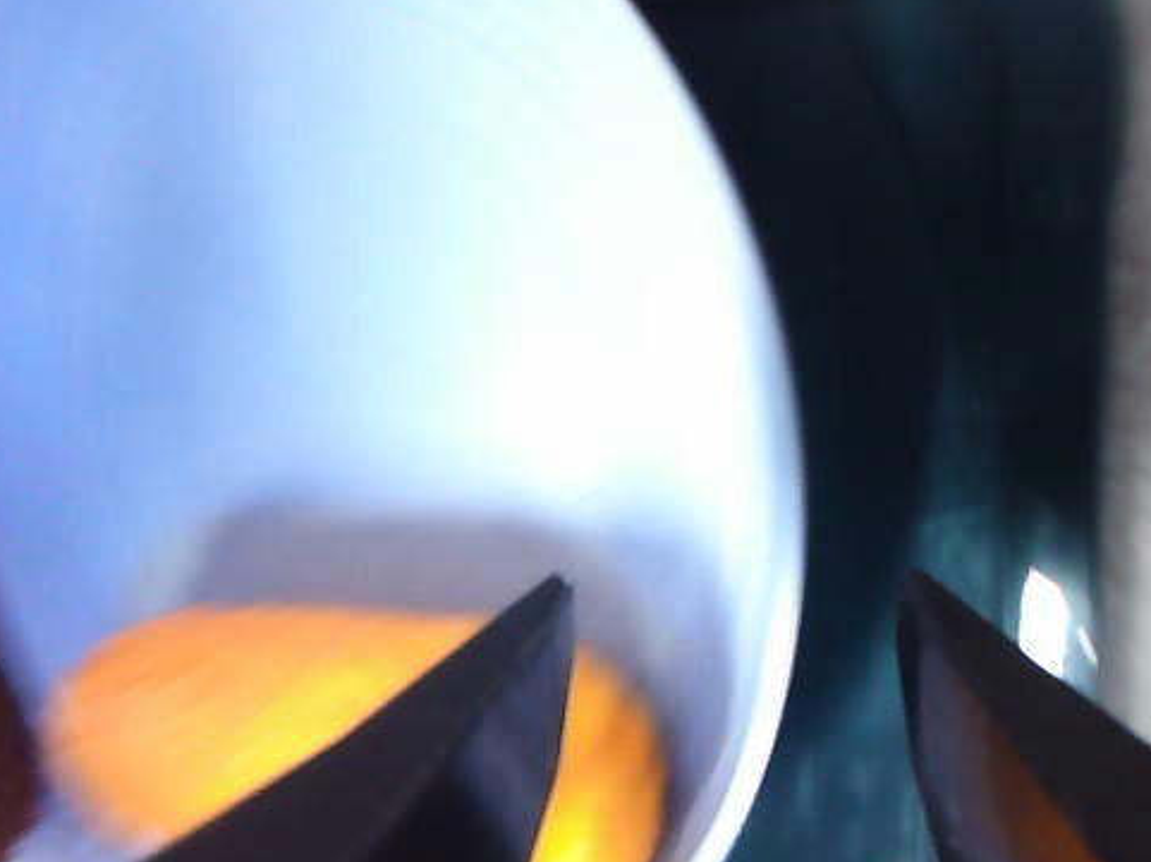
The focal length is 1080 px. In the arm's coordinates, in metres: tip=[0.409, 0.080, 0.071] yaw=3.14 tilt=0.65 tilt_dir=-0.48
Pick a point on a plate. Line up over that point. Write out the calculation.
Plate: at (381, 257)
Where the gripper would land: (884, 538)
Error right in the image ≈ -0.090 m
Error up in the image ≈ 0.039 m
Image right, in the arm's axes = (cos(yaw), sin(yaw)) = (cos(3.14), sin(3.14)) = (-1.000, 0.002)
Image up, in the arm's axes = (-sin(yaw), cos(yaw)) = (-0.002, -1.000)
Move = error right × image right + error up × image up = -0.090 × (-1.000, 0.002) + 0.039 × (-0.002, -1.000) = (0.090, -0.039) m
New position = tip + move = (0.409, 0.080) + (0.090, -0.039) = (0.499, 0.041) m
Distance to move = √(0.090² + (-0.039)²) = 0.098 m
Lined up to begin with (within 0.02 m)? 0.098 ≥ 0.02, so no
